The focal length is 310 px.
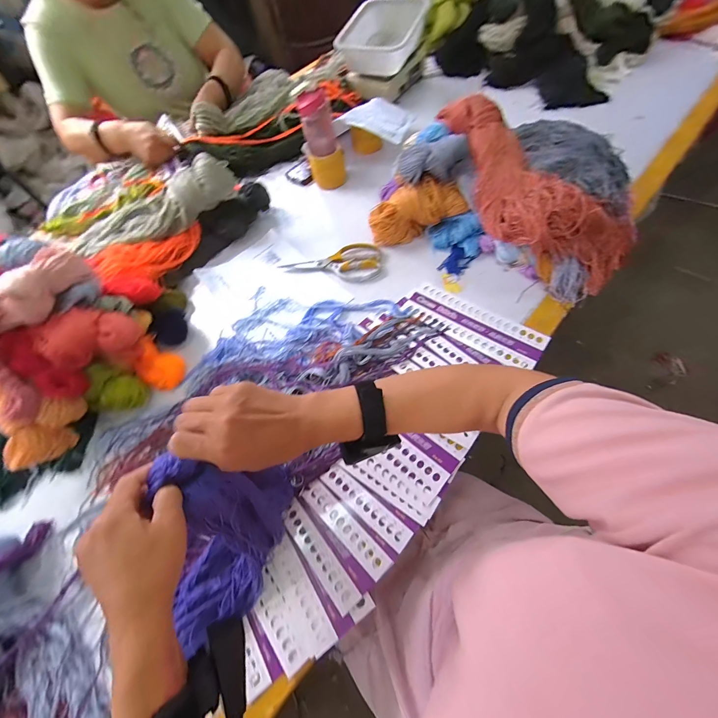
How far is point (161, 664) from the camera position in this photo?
8.93 inches

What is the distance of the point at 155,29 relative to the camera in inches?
34.29

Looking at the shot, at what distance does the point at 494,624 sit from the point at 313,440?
0.202m

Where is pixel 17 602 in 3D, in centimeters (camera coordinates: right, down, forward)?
(-46.5, 33.1, 42.0)

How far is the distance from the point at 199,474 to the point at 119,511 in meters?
0.069

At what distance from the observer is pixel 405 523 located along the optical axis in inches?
16.25

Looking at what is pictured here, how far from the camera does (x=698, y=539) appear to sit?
15.0 cm

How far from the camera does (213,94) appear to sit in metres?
0.864

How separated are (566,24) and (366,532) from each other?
148.7 centimetres

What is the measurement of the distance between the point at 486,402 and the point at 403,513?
0.688 ft

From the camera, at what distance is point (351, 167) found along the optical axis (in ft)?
2.688

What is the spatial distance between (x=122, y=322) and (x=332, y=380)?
35.4 cm

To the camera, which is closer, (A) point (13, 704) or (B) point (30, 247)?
(A) point (13, 704)

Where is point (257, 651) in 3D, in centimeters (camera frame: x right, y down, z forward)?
(-12.3, 35.6, 37.6)

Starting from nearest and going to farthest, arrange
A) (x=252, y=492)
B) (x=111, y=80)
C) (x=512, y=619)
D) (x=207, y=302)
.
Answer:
(x=512, y=619) < (x=252, y=492) < (x=207, y=302) < (x=111, y=80)

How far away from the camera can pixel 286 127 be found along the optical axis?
0.875 m

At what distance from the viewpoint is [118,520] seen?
251mm

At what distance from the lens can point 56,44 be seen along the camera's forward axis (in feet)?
2.629

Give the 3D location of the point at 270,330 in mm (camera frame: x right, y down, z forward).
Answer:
(-172, -55, 599)

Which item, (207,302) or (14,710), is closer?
(14,710)

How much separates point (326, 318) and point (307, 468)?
0.274 metres

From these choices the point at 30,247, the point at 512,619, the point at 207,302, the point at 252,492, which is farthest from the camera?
the point at 207,302
